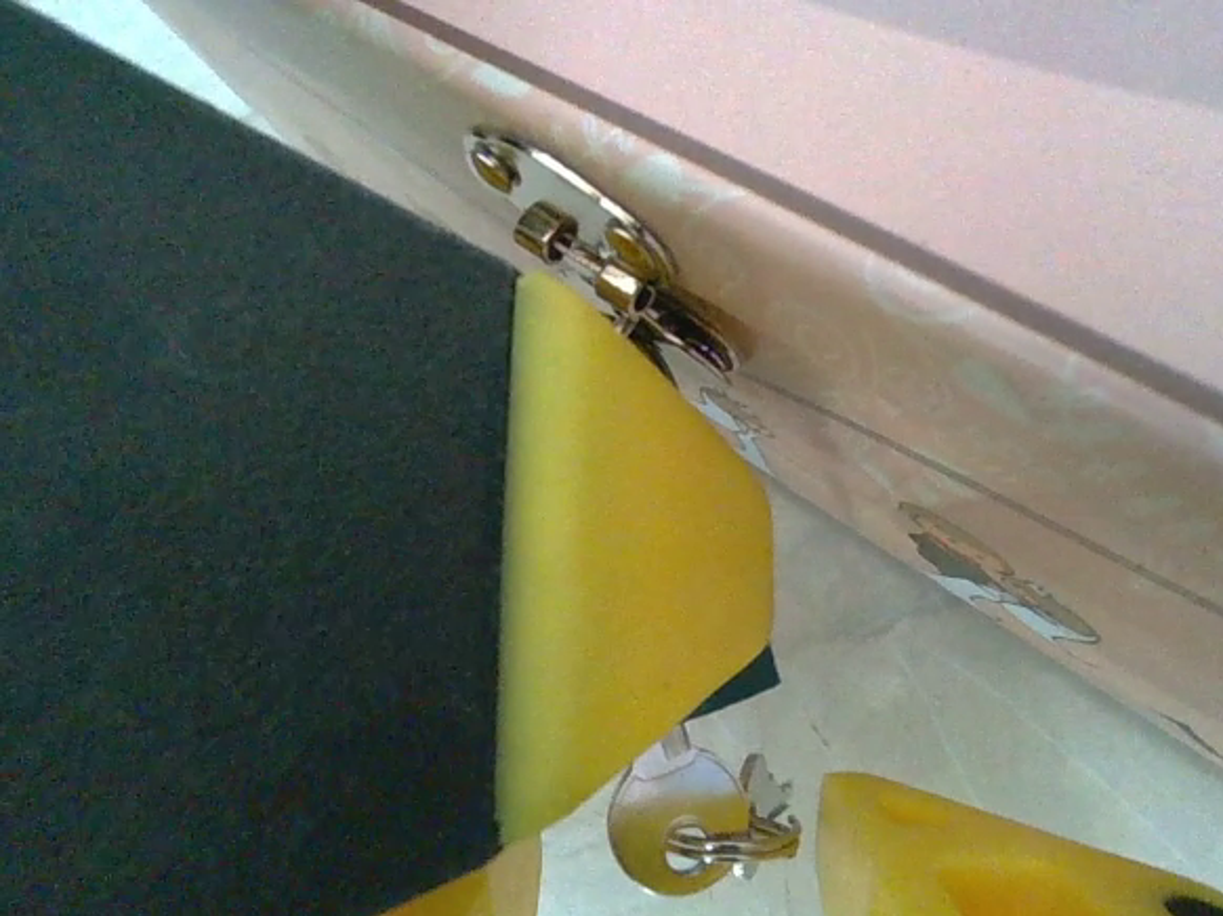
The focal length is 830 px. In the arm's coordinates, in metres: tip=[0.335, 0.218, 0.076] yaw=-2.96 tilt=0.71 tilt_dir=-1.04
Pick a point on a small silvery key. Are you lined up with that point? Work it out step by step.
Small silvery key: at (683, 816)
Spot straight below the gripper: (709, 799)
Offset right in the picture: about -0.003 m
Offset up in the picture: about -0.002 m
Picture right, in the arm's axes = (cos(yaw), sin(yaw)) = (cos(-2.96), sin(-2.96)) = (-0.984, -0.181)
Picture up, in the arm's axes = (-sin(yaw), cos(yaw)) = (0.181, -0.984)
Move = offset right * picture right + offset up * picture up = -0.003 * (-0.984, -0.181) + (-0.002) * (0.181, -0.984) = (0.003, 0.003) m
Target = tip + move = (0.335, 0.218) + (0.003, 0.003) = (0.338, 0.221) m
Length of the move = sqrt(0.003^2 + 0.003^2) = 0.004 m
Lined up (within 0.02 m)? 0.004 < 0.02, so yes
